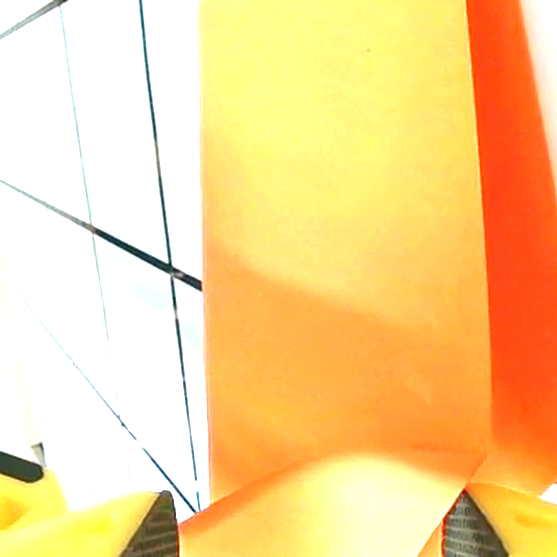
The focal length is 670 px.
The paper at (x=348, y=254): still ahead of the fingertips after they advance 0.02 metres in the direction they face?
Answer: Yep.
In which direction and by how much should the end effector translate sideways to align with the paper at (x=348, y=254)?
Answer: 0.008 metres to the right.
